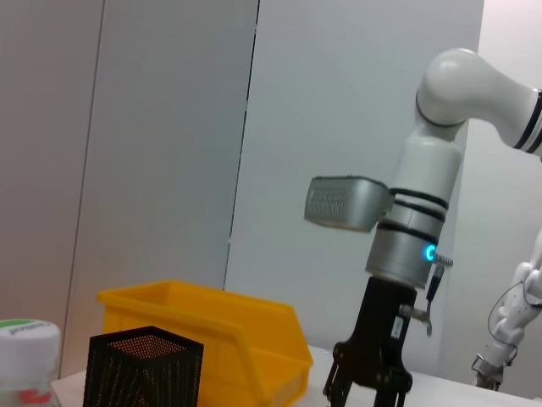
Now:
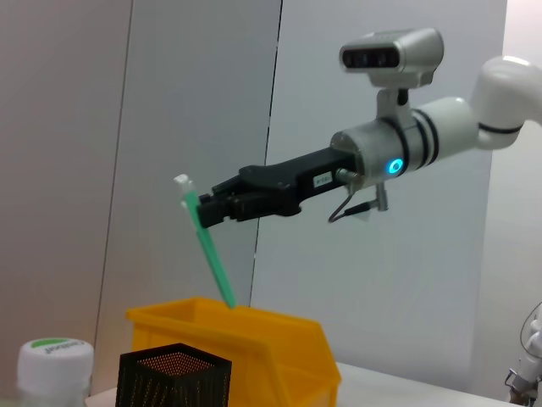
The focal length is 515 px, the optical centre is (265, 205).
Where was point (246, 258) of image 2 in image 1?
[221, 241]
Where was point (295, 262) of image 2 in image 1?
[271, 246]
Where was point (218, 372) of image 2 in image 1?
[190, 355]
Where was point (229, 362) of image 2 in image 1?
[201, 345]
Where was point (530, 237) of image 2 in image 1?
[500, 226]
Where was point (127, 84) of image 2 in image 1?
[101, 61]
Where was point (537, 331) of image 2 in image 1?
[504, 317]
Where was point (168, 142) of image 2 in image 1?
[143, 122]
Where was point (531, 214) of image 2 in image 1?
[502, 204]
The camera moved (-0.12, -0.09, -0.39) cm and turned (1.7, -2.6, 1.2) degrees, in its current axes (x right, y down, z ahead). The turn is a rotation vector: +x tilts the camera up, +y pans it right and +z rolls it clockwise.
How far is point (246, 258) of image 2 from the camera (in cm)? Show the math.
Same point in image 1: (221, 241)
Lens distortion: small
Corrected for the turn = (221, 241) rotated by (-1.7, 2.6, -1.2) degrees = (245, 257)
Parallax in x = 245 − 246 = -1 px, too small to triangulate
Estimated depth ≈ 96.1 cm
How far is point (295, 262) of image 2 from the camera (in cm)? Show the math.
Same point in image 1: (271, 246)
Lens distortion: small
Corrected for the turn = (271, 246) rotated by (-1.7, 2.6, -1.2) degrees = (295, 261)
Parallax in y = 261 − 262 = -1 px, too small to triangulate
Estimated depth ≈ 96.3 cm
